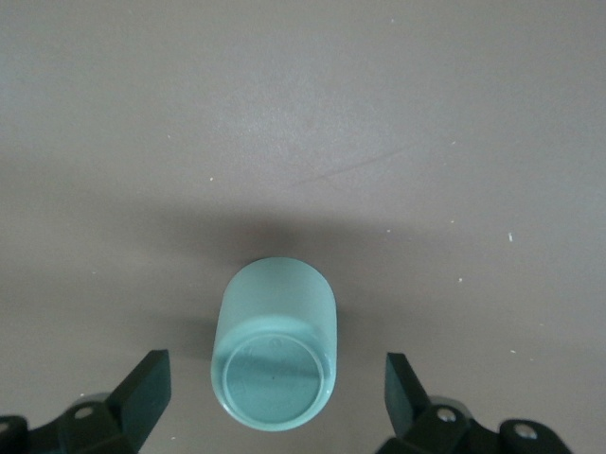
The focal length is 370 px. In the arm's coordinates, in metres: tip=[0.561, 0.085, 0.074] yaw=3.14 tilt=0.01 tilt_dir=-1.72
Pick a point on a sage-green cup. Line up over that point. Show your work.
Sage-green cup: at (274, 355)
Spot straight below the gripper: (281, 361)
Gap right in the picture ~ -0.003 m
Gap up in the picture ~ 0.005 m
Picture right, in the arm's axes = (cos(yaw), sin(yaw)) = (cos(3.14), sin(3.14)) = (-1.000, 0.002)
Picture up, in the arm's axes = (-sin(yaw), cos(yaw)) = (-0.002, -1.000)
Move = gap right * picture right + gap up * picture up = -0.003 * (-1.000, 0.002) + 0.005 * (-0.002, -1.000) = (0.003, -0.005) m
Goal = tip + move = (0.561, 0.085) + (0.003, -0.005) = (0.564, 0.080) m
Length of the move = sqrt(0.003**2 + (-0.005)**2) = 0.006 m
Lined up to begin with (within 0.02 m)? 0.006 < 0.02, so yes
